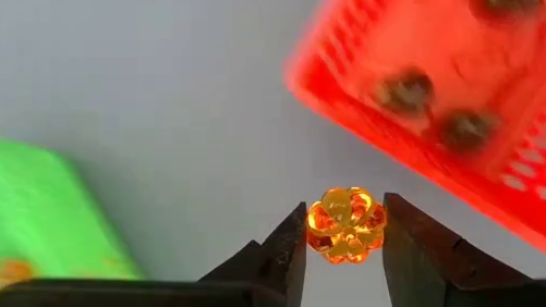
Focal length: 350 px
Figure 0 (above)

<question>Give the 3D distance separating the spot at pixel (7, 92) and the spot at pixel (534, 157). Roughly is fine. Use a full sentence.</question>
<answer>The spot at pixel (7, 92) and the spot at pixel (534, 157) are 28 cm apart.</answer>
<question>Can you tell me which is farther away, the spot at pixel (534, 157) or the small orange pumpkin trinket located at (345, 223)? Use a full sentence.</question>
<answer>For the spot at pixel (534, 157) versus the small orange pumpkin trinket located at (345, 223), the deeper object is the spot at pixel (534, 157).</answer>
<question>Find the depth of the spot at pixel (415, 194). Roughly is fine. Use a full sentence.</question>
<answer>The estimated depth of the spot at pixel (415, 194) from the camera is 17 cm.</answer>
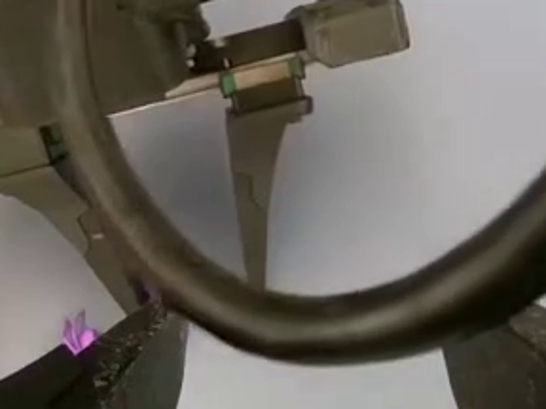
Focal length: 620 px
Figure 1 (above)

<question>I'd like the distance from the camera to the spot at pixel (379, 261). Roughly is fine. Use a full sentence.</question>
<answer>The spot at pixel (379, 261) has a depth from the camera of 24 cm.</answer>
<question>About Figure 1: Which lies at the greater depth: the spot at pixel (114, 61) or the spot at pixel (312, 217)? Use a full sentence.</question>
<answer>Comparing how far the spot at pixel (114, 61) and the spot at pixel (312, 217) are from the camera, the farther is the spot at pixel (312, 217).</answer>
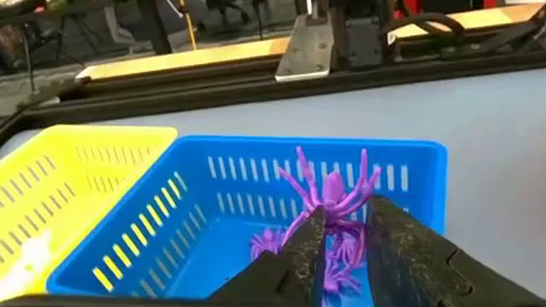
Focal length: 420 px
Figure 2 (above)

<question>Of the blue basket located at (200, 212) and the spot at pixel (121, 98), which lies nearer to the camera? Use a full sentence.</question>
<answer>In the comparison between the blue basket located at (200, 212) and the spot at pixel (121, 98), the closer to the camera is the blue basket located at (200, 212).</answer>
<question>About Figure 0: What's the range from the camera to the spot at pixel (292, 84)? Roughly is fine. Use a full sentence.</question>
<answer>The distance from the camera to the spot at pixel (292, 84) is 12 cm.</answer>
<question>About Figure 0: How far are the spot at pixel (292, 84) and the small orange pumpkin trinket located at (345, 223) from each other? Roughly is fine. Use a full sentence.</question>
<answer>The direct distance between the spot at pixel (292, 84) and the small orange pumpkin trinket located at (345, 223) works out to 5 cm.</answer>
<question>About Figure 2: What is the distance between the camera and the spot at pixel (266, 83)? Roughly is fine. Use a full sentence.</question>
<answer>The spot at pixel (266, 83) is at a depth of 39 cm.</answer>
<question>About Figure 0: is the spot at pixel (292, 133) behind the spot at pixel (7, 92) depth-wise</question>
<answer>No.</answer>
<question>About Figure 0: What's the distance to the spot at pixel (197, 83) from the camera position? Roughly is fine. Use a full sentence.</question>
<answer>The spot at pixel (197, 83) appears at a camera distance of 19 cm.</answer>
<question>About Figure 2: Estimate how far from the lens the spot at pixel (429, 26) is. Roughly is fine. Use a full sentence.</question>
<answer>The distance from the camera to the spot at pixel (429, 26) is 39 cm.</answer>
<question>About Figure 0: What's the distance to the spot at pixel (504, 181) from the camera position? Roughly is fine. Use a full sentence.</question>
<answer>Along the camera's viewing axis, the spot at pixel (504, 181) is 15 cm out.</answer>
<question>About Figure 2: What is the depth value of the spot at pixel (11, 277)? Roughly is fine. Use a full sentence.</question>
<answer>The spot at pixel (11, 277) sits 26 cm from the camera.</answer>
